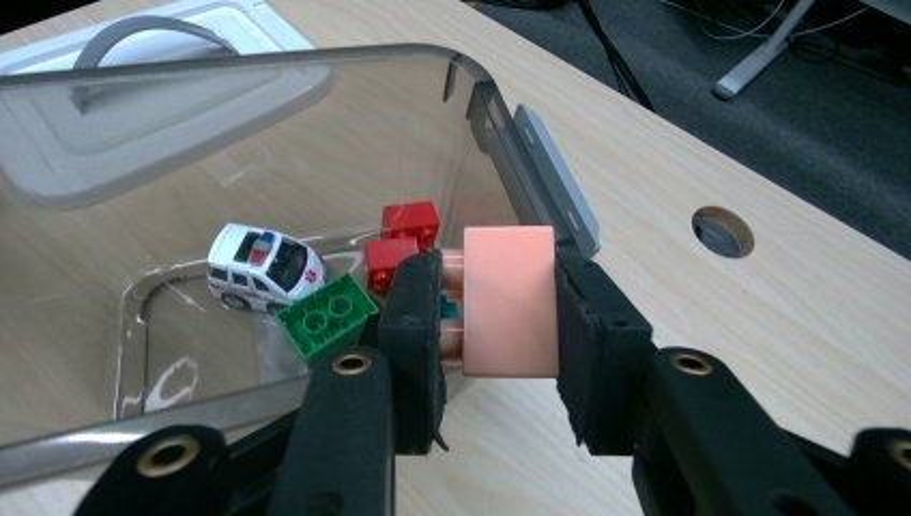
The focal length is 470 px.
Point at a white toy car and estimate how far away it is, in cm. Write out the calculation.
Pixel: (267, 271)
Edges: (210, 261), (324, 281)
Apparent size = √((324 − 210)² + (281 − 261)²) = 116 px
Physical size ≈ 6.2 cm
Depth = focal length × physical size ÷ apparent size = 470 × 6.2 ÷ 116 = 25.1 cm
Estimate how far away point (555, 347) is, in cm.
9.4
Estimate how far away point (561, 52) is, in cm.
152.9
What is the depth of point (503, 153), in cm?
20.6
